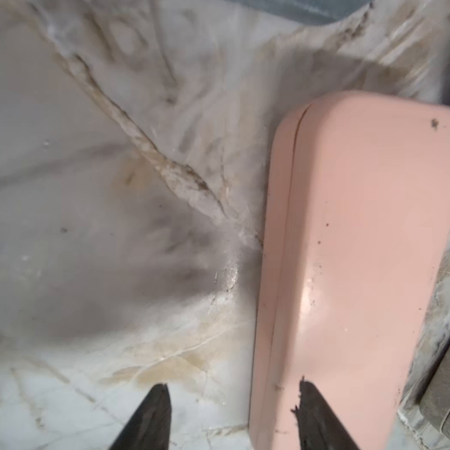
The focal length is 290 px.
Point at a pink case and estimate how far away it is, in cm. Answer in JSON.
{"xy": [370, 154], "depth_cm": 9.0}
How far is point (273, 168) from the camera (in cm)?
10.5
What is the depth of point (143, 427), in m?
0.074
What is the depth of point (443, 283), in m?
0.173
